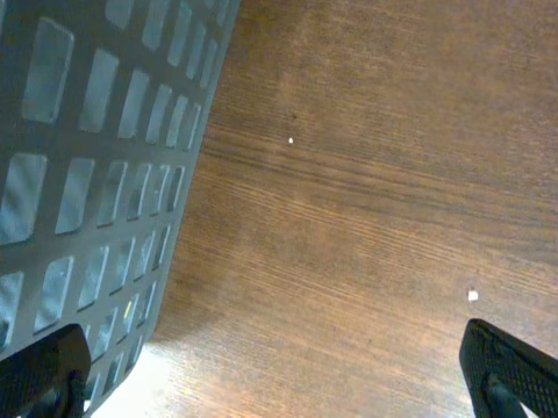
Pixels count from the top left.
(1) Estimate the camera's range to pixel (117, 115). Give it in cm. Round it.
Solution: Its depth is about 15cm.
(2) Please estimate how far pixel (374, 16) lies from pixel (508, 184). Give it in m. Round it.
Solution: About 0.14m, straight-line.
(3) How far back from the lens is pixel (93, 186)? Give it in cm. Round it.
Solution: It's 14cm away.
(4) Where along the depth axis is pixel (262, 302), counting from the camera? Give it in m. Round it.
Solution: Approximately 0.27m.
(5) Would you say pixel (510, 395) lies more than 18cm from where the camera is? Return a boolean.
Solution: false
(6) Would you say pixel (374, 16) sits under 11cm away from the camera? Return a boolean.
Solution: false
